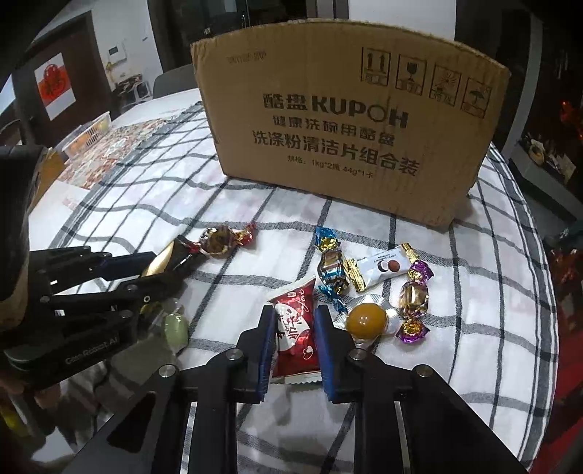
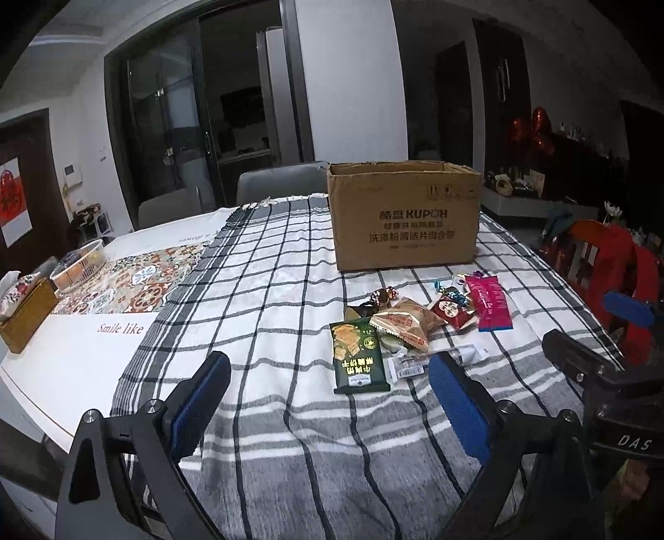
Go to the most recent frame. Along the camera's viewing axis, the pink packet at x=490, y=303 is 263 millimeters out.
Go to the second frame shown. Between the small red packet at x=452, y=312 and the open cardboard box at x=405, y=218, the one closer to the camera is the small red packet.
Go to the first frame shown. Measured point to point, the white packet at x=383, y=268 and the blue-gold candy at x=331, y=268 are 39 millimeters apart.
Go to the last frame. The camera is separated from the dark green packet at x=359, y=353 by 243 millimeters.
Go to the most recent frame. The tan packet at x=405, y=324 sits 254 millimeters from the camera.
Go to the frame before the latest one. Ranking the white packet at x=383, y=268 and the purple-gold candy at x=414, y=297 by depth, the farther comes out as the white packet.
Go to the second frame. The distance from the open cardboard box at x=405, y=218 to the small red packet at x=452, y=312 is 148 millimeters.
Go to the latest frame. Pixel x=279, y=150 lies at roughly 1618 millimeters from the camera.
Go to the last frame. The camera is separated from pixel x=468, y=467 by 142 millimeters.
